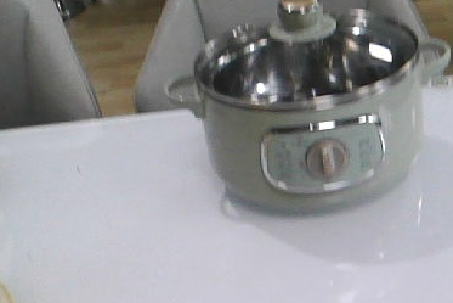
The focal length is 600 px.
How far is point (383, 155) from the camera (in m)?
0.591
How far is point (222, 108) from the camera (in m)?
0.576
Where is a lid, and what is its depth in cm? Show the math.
Location: (312, 59)
Edge pixels: (197, 57), (417, 47)
Apparent span = sqrt((417 - 197)^2 + (57 - 47)^2) = 220 px
Actual span ≈ 23.4 cm
Distance from the camera = focal length * actual span / apparent span = 600 * 23.4 / 220 = 63.8 cm
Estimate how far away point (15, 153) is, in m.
0.806
